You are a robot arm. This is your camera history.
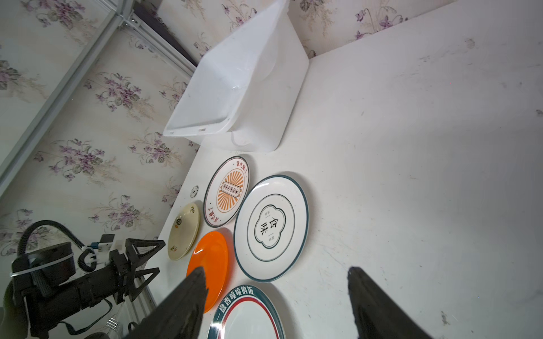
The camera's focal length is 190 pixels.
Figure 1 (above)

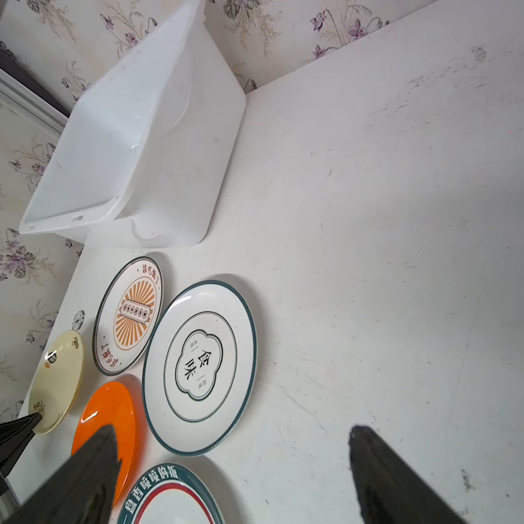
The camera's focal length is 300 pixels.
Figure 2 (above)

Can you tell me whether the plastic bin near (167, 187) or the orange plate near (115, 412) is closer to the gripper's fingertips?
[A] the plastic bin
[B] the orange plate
[A] the plastic bin

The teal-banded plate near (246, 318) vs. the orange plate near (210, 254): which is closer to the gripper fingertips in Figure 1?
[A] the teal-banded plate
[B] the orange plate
[A] the teal-banded plate

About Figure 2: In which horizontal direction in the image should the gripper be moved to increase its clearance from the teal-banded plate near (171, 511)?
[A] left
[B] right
[B] right

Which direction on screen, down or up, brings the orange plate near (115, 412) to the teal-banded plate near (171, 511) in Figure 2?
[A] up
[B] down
[B] down

